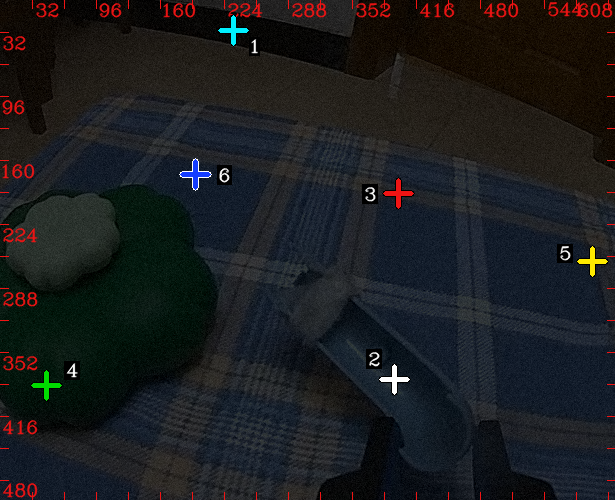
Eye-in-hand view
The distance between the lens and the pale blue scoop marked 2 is 13 cm.
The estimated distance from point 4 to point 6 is 13 cm.
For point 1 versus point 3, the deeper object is point 1.
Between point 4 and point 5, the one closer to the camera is point 4.
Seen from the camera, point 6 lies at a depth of 24 cm.
